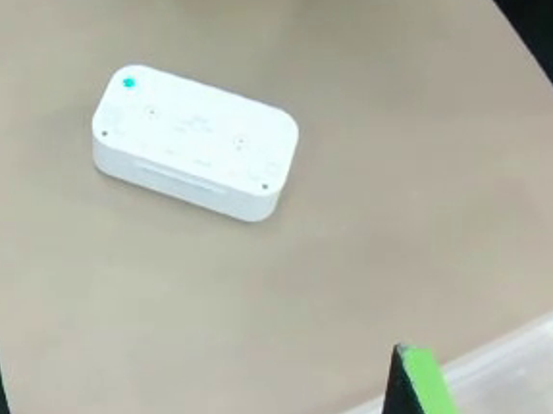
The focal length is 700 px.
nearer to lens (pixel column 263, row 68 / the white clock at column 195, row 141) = The white clock at column 195, row 141.
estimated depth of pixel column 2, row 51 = 511mm.
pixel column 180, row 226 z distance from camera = 481mm.
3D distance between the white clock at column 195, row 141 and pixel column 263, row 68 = 123mm.
